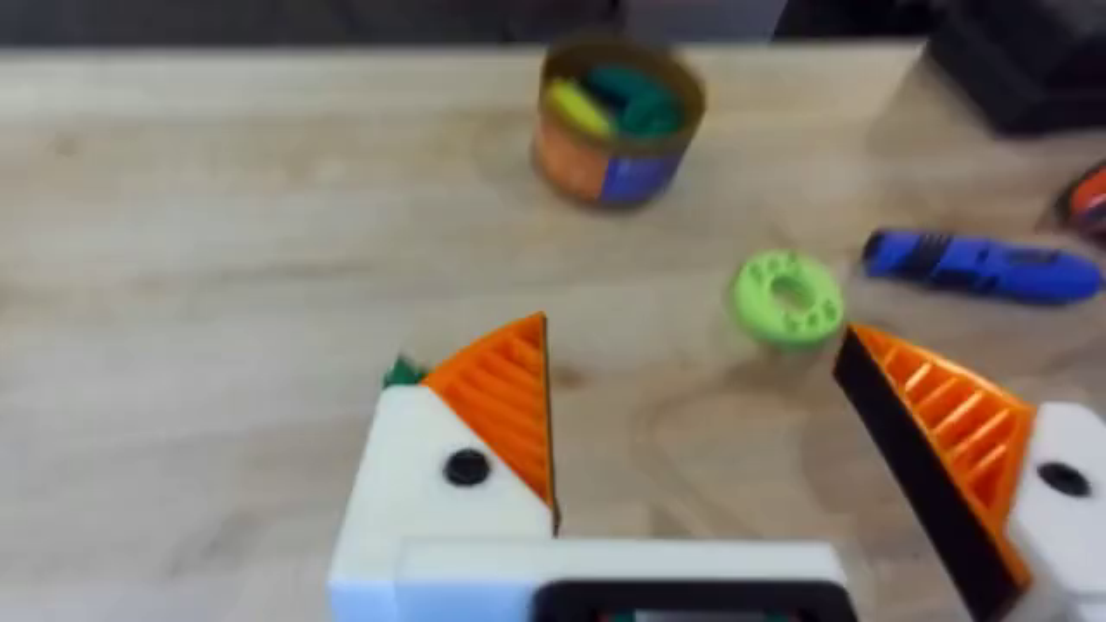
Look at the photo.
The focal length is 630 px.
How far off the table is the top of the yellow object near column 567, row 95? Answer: Its top is 8.8 cm up.
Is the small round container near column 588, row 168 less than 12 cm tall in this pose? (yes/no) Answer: Yes.
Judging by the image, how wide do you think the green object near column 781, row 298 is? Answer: 9.1 cm, roughly.
